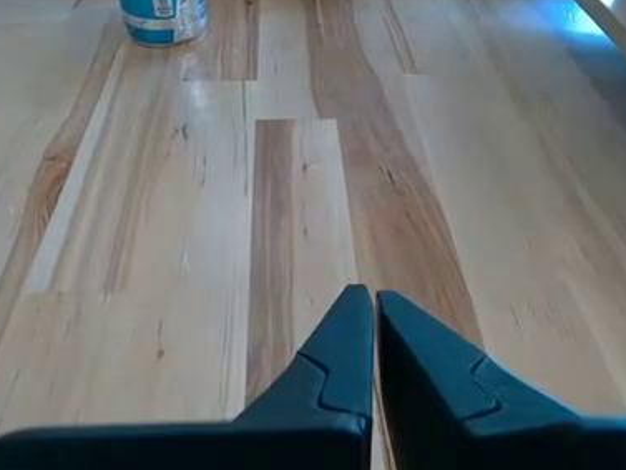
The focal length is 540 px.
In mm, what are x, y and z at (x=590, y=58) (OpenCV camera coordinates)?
(187, -119, 352)

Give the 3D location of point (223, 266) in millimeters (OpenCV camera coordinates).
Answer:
(-37, 13, 225)

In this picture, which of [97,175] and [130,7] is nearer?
[97,175]

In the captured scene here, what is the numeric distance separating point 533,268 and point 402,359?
16.9 centimetres

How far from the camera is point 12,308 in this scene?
20.9cm

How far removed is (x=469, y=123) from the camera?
298 mm

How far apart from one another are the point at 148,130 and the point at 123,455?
10.71 inches

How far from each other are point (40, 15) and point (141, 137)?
167 mm

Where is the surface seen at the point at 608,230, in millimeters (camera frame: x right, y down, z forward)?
(137, -2, 244)

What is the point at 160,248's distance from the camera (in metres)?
0.23

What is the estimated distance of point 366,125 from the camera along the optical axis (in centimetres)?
29.4

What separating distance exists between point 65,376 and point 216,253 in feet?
0.24

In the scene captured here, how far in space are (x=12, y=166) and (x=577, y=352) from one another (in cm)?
26.5

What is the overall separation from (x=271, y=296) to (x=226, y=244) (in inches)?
1.34

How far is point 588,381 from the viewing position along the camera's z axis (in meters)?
0.19

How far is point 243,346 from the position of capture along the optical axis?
0.20 meters

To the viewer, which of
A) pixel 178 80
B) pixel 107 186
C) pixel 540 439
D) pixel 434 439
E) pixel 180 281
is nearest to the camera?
pixel 540 439

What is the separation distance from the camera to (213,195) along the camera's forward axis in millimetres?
254

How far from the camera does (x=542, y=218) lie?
0.814 feet

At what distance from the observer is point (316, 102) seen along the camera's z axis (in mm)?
308

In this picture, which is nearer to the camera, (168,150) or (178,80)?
(168,150)

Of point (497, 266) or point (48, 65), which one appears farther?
point (48, 65)

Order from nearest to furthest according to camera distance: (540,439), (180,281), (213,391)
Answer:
(540,439)
(213,391)
(180,281)
